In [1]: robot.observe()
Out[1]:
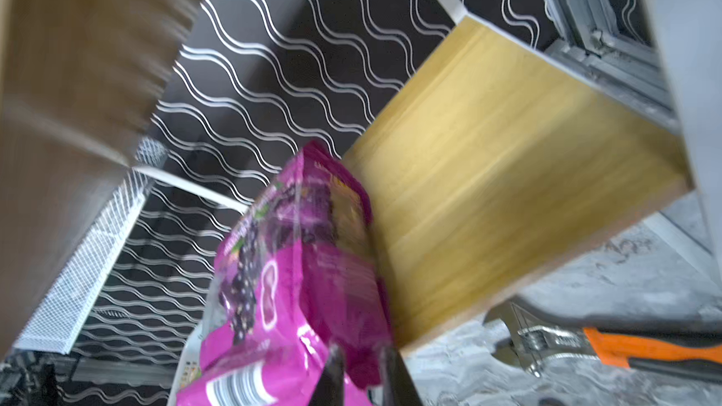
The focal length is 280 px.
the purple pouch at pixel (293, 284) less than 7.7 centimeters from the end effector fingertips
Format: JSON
{"result": true}
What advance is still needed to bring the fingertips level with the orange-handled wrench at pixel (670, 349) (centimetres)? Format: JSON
{"result_cm": 5.7}
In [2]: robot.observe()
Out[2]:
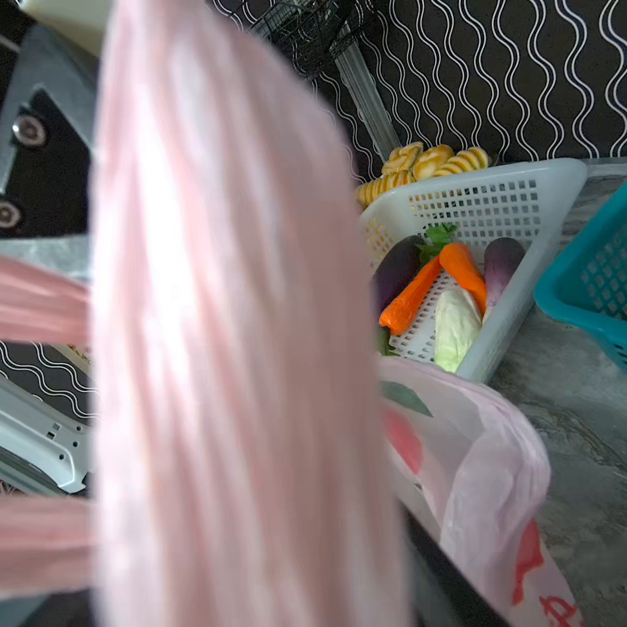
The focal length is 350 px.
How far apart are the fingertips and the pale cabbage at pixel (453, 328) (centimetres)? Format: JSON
{"result_cm": 33.9}
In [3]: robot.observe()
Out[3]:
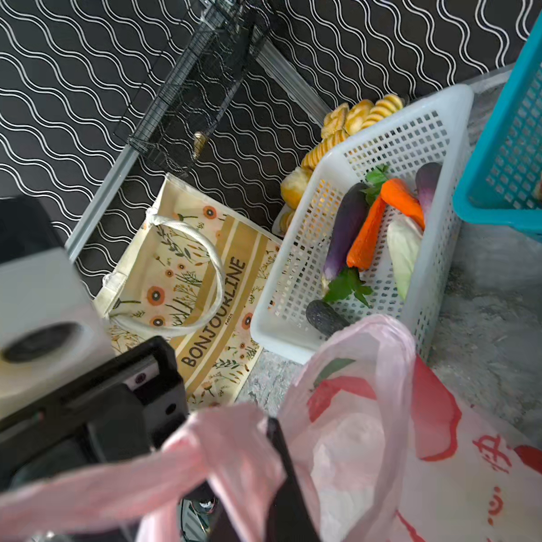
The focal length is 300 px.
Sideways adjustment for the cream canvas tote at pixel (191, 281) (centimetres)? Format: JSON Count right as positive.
{"right_cm": -11.6}
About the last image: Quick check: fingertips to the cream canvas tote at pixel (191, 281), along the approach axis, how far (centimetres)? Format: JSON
{"result_cm": 39.3}
